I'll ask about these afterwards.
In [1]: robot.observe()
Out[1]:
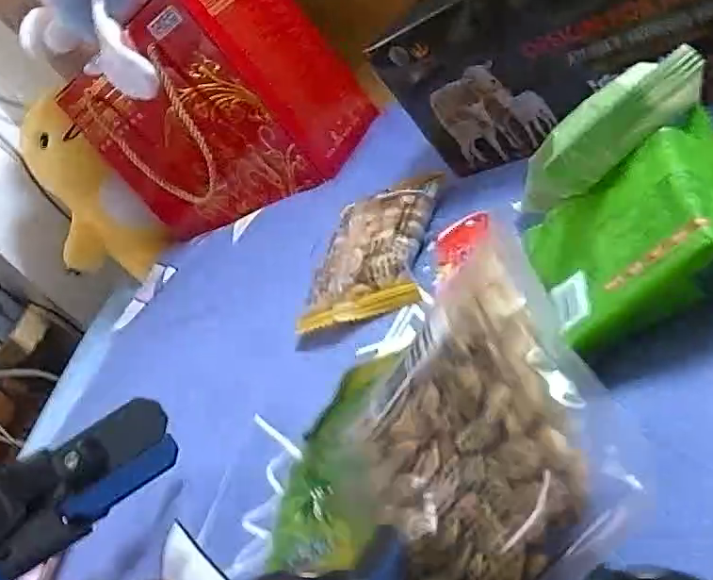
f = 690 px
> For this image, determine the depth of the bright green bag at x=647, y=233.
Estimated at 18.3 cm.
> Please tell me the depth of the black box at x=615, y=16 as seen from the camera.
Somewhere near 25.5 cm.
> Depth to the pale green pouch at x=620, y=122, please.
Roughly 20.5 cm from the viewpoint.
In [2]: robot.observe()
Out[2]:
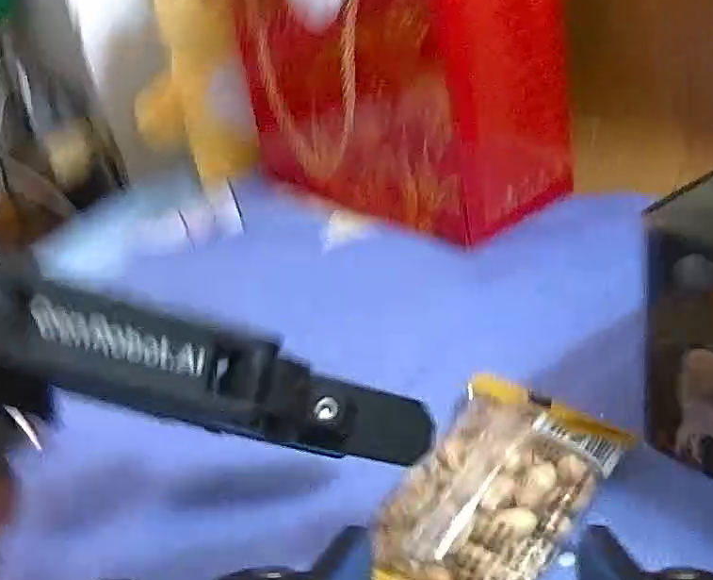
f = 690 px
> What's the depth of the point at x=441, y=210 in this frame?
Looks like 40.6 cm.
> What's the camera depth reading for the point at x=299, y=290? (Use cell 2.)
That's 38.9 cm.
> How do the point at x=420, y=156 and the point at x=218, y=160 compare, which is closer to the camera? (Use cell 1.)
It looks like the point at x=420, y=156 is nearer.
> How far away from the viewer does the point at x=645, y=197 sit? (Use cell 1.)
I'd say 19.0 cm.
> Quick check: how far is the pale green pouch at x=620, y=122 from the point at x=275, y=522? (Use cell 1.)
~18.3 cm
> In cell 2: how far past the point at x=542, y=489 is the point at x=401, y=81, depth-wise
Around 18.5 cm, I think.
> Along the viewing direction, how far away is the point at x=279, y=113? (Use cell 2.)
Around 49.3 cm.
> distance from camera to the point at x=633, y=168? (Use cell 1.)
It's about 20.2 cm away.
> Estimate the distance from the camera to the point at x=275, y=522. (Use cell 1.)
The camera is 24.8 cm from the point at x=275, y=522.
